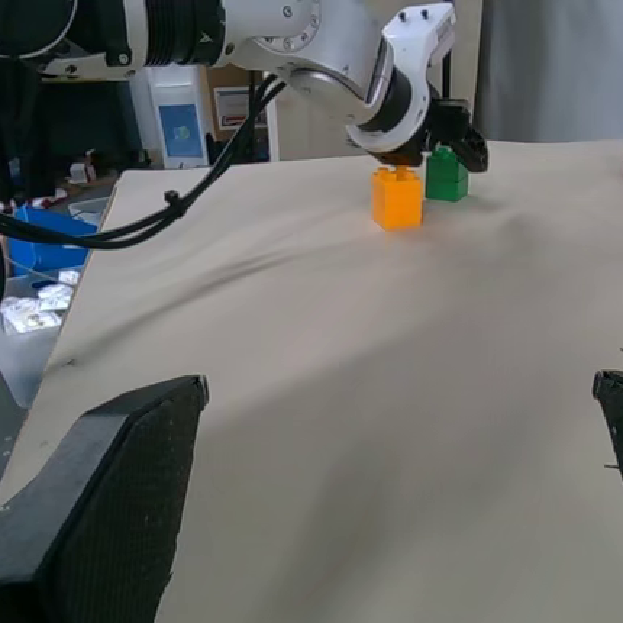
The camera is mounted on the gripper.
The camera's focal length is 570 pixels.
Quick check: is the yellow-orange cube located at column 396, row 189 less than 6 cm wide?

yes

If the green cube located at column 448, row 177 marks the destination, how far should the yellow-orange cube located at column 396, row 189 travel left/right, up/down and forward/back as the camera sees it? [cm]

4.9 cm right, then 2.9 cm up, then 6.9 cm forward

